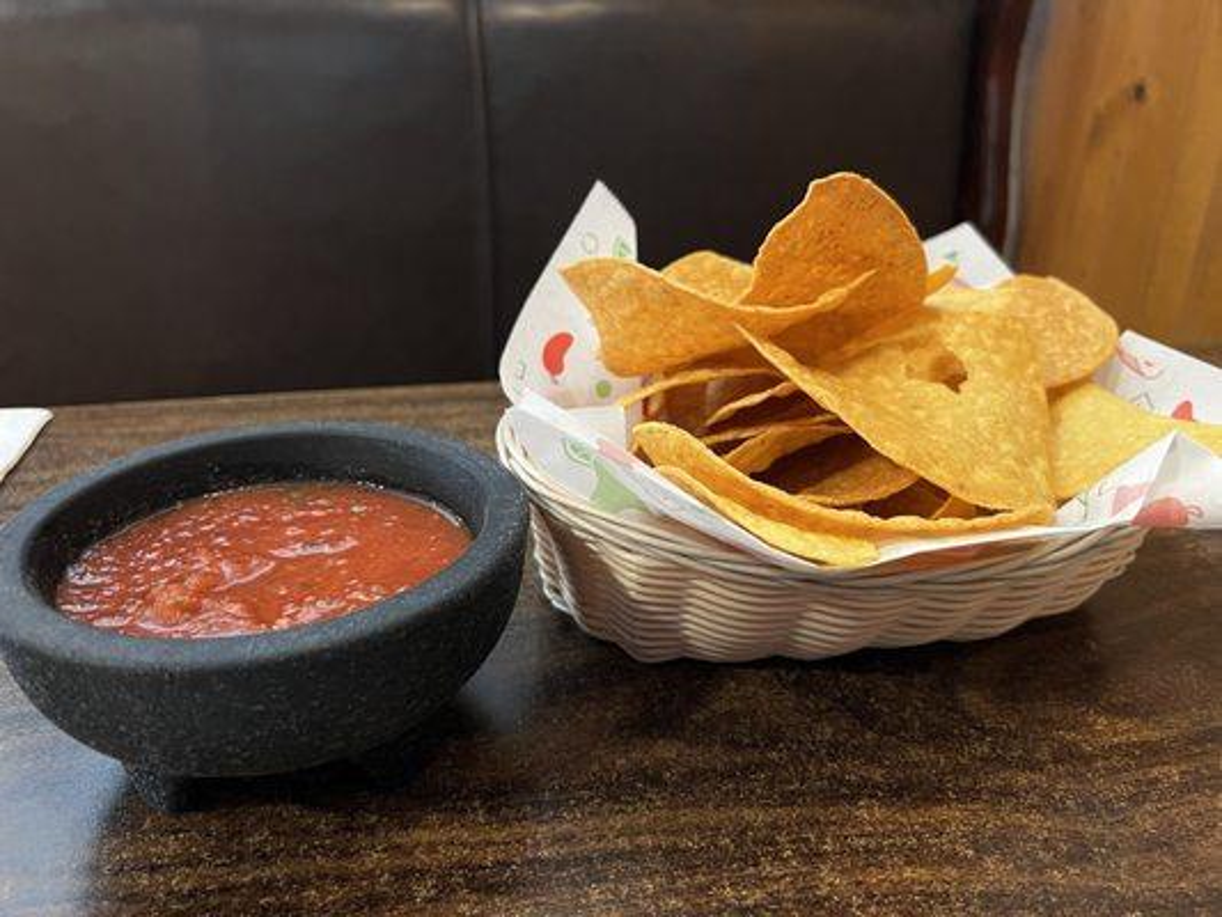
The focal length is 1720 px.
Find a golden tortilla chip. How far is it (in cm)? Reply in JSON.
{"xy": [789, 505], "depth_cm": 53.3}
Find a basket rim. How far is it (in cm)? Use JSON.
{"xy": [753, 567], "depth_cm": 53.0}
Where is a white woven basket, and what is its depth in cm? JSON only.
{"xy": [778, 601], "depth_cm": 53.9}
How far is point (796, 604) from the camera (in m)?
0.54
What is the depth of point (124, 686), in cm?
46.0
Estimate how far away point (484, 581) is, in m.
0.49
